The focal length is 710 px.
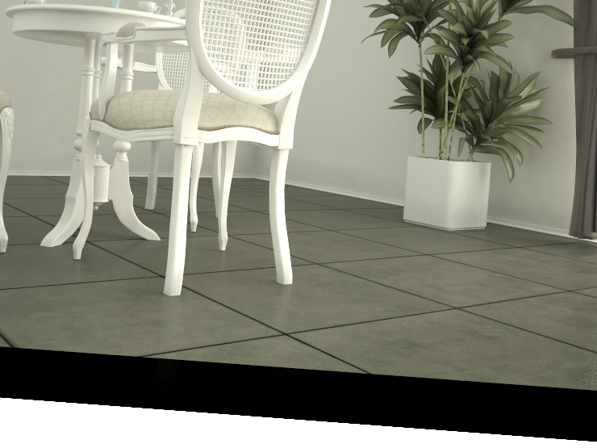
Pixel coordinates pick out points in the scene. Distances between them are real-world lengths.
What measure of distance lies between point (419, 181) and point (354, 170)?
49.8 inches

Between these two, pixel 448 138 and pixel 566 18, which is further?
pixel 448 138

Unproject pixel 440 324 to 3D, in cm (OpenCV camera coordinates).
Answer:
(37, 26, 191)

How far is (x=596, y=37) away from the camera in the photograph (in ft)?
11.0

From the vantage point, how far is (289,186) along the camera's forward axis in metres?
5.48

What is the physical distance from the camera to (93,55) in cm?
253

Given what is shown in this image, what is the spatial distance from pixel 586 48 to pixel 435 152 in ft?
4.25

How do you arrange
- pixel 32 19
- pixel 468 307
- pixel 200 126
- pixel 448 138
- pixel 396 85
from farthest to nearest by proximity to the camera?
pixel 396 85, pixel 448 138, pixel 32 19, pixel 468 307, pixel 200 126

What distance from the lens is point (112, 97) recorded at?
216cm

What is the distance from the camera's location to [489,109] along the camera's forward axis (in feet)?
12.1

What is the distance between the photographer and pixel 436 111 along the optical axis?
396 centimetres

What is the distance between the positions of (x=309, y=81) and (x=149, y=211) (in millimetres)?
2275

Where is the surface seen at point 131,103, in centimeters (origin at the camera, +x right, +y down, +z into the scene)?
(-50, -35, 207)

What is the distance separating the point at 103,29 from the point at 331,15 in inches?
124

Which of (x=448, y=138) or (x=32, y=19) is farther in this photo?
(x=448, y=138)

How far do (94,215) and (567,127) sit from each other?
2.46m

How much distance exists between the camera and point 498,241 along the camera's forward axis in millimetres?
3452

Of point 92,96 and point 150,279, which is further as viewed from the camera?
point 92,96

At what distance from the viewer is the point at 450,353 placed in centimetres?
168

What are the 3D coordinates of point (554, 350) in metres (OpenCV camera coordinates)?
(0.60, 0.29, 1.77)

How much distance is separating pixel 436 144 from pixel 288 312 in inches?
111

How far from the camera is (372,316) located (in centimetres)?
193

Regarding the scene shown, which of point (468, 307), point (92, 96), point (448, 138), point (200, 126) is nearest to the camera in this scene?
point (200, 126)
